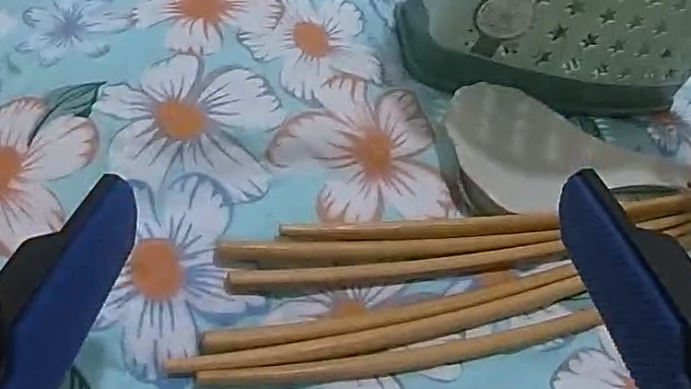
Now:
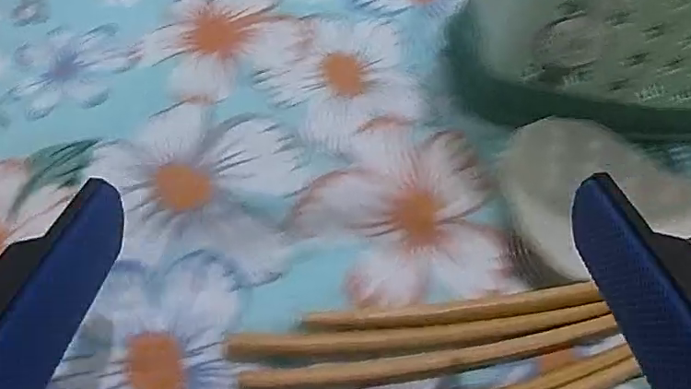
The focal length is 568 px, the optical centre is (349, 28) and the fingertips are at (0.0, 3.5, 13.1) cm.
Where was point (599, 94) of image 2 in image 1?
[527, 65]
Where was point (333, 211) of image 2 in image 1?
[305, 145]
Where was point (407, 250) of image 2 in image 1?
[367, 179]
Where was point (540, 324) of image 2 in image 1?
[480, 246]
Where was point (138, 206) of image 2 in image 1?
[142, 134]
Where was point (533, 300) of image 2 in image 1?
[473, 225]
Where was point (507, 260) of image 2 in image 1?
[449, 193]
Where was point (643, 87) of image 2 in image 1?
[565, 59]
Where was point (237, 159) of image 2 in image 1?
[225, 100]
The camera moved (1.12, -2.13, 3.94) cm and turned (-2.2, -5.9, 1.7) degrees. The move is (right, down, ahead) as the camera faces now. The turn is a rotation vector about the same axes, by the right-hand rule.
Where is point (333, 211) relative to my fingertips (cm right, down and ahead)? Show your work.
Same point in image 1: (305, 145)
Lens distortion: small
Without the rotation = (305, 145) rotated by (2.2, 5.9, -1.7) degrees = (367, 123)
Disparity in y = 123 - 211 = -88 px
Pixels from centre = 123 - 28 = 95 px
Depth = (focal length · move down - pixels from centre · move ahead) / disparity = (568 · (-2.13) - 95 · 3.94) / (-88) = (-1209.84 - 374.3) / (-88) = -1584.14 / (-88) = 18.0 cm
Right of the camera ≈ -0.6 cm
Down from the camera ≈ 6.0 cm
From the fingertips = (right, down, depth) - fingertips = (-0.6, 6.0, 18.0) - (0.0, 3.5, 13.1) = (-0.6, 2.5, 4.9) cm
Would closing now pinch that exact spot? no
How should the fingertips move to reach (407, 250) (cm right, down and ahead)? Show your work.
Same point in image 1: (367, 179)
Lens distortion: too large to triangulate
Depth by eye ≈ 16.8 cm
Right of the camera ≈ 1.8 cm
Down from the camera ≈ 7.0 cm
From the fingertips = (right, down, depth) - fingertips = (1.8, 7.0, 16.8) - (0.0, 3.5, 13.1) = (1.8, 3.5, 3.7) cm
Would closing now pinch that exact spot? no
